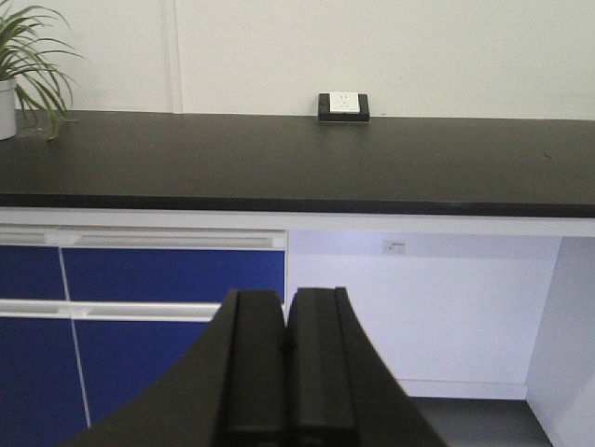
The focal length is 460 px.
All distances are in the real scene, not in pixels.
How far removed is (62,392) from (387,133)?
3.040 ft

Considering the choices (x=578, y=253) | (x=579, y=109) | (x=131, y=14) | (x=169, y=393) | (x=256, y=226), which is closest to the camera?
(x=169, y=393)

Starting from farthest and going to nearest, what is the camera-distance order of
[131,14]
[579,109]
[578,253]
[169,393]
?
[579,109]
[131,14]
[578,253]
[169,393]

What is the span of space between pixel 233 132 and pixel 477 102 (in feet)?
2.449

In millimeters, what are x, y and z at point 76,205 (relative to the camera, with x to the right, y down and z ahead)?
(-362, -29, 750)

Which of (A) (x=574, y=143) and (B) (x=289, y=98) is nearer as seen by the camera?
(A) (x=574, y=143)

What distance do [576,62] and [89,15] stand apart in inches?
55.26

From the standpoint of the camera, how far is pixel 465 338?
128.1 centimetres

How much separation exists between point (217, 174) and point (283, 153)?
18.8 cm

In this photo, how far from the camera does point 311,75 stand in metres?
1.352

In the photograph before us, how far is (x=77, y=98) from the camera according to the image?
137.9cm

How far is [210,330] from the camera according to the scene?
0.099 m

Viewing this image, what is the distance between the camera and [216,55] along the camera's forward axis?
4.364 ft

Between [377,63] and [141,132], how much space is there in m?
0.698

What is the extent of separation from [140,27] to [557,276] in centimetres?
129.8

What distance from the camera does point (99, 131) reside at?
3.736ft

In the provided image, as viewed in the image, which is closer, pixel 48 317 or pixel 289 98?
pixel 48 317

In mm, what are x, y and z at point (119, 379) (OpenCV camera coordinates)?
(-341, 298, 894)

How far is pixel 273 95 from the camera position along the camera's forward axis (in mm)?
1377

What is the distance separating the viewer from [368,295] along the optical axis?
4.018 ft

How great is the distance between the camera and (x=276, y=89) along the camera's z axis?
136.9 cm

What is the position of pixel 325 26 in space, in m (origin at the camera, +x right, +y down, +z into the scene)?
(0.081, -0.562, 1.297)

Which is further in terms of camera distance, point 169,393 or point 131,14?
point 131,14
